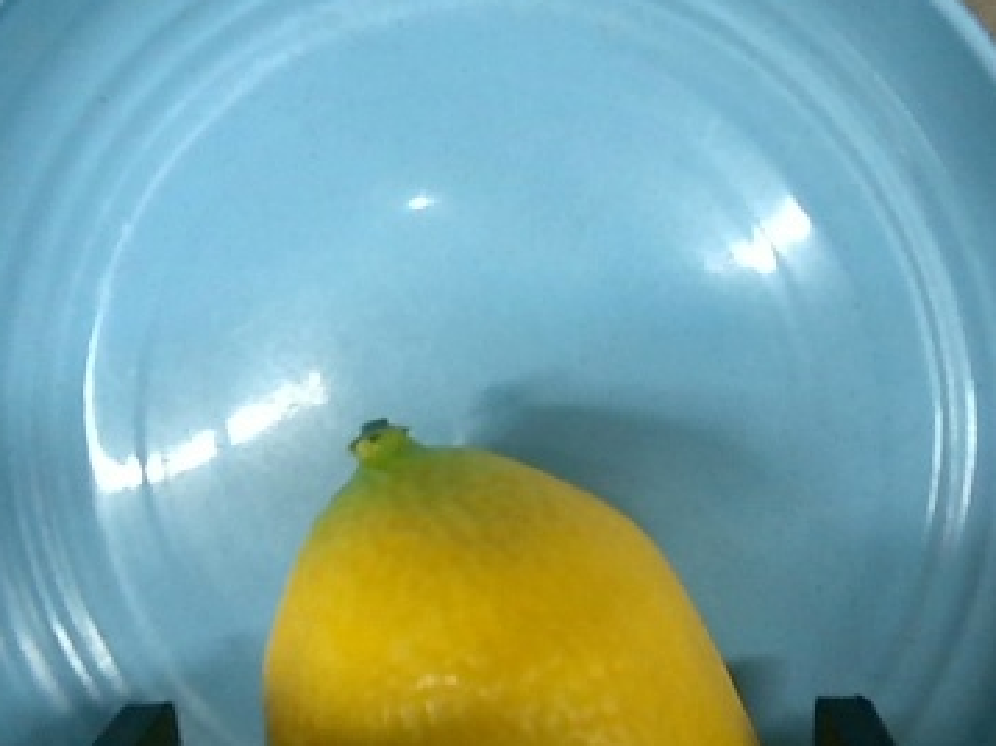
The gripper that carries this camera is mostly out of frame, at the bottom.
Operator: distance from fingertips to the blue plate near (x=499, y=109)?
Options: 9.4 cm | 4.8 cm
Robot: 9.4 cm
